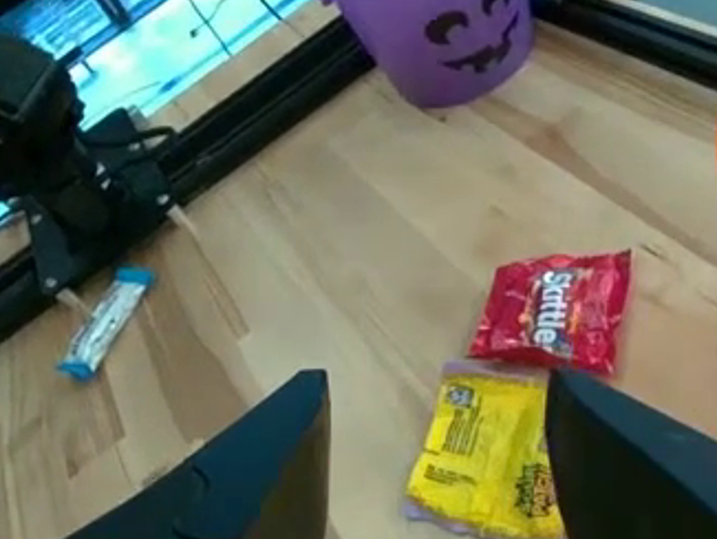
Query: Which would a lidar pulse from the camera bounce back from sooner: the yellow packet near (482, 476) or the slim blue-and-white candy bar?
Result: The yellow packet
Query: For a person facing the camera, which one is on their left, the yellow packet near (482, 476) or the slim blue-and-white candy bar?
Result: The yellow packet
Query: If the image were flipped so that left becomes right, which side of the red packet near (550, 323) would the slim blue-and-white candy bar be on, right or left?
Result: Right
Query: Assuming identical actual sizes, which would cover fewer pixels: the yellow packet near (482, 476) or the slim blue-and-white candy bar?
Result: The slim blue-and-white candy bar
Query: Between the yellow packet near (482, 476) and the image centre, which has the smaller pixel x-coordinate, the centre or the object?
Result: The centre
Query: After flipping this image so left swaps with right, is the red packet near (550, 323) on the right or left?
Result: Left
